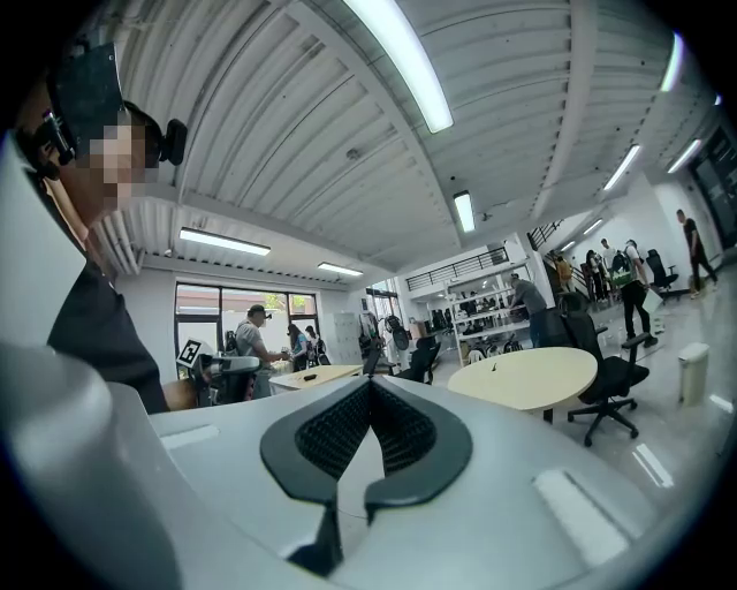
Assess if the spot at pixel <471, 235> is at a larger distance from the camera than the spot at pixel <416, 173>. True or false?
True.
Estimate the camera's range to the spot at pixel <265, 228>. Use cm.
Around 202 cm.
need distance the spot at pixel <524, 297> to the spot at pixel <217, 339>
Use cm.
Around 606 cm.
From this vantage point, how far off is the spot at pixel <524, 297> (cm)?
Around 257 cm.
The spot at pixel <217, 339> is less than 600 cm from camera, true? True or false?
True.
